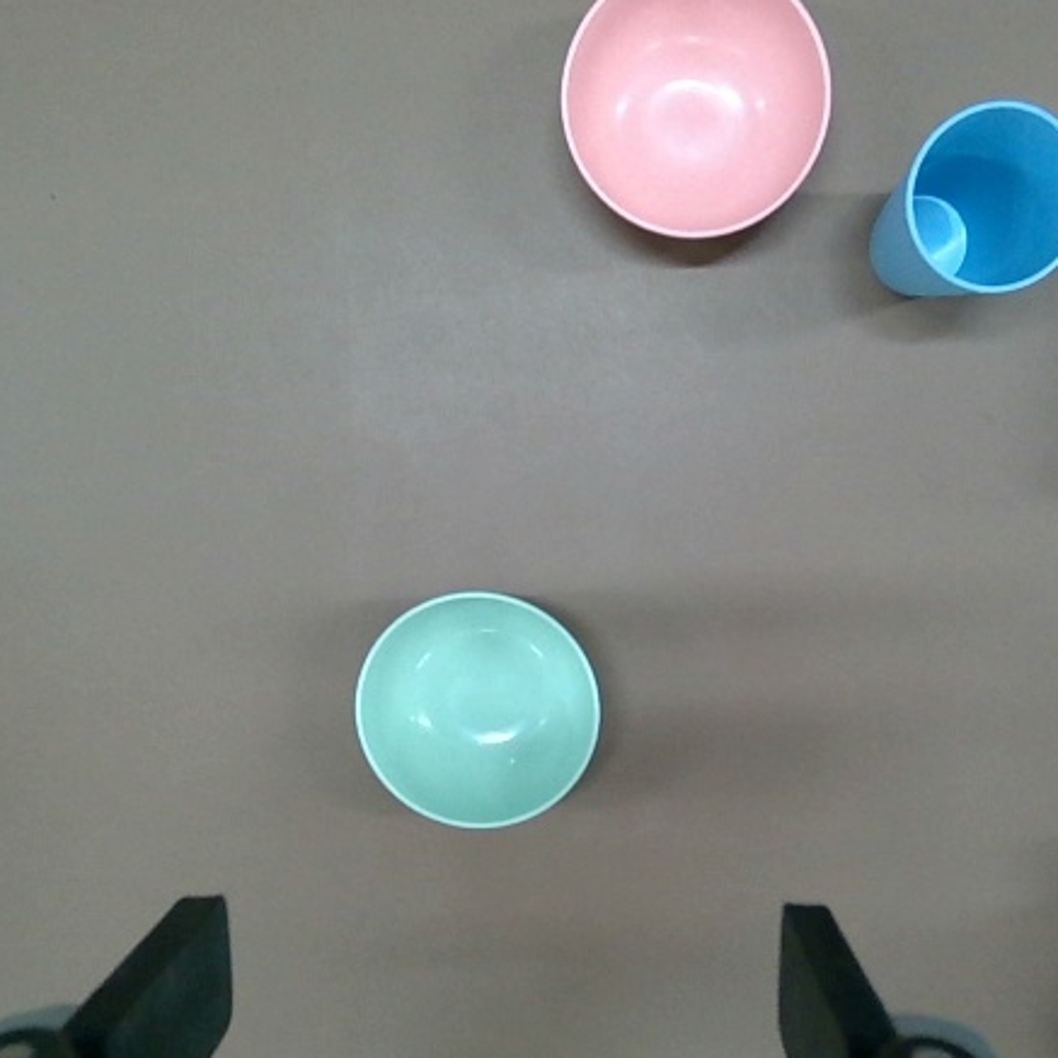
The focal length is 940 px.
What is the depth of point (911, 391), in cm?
53.5
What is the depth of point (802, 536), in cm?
54.9
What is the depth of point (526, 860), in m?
0.58
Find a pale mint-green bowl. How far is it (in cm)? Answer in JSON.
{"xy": [475, 698], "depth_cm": 56.1}
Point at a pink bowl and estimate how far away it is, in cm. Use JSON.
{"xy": [696, 95], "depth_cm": 50.0}
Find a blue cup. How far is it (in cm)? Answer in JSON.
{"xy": [986, 214], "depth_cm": 49.3}
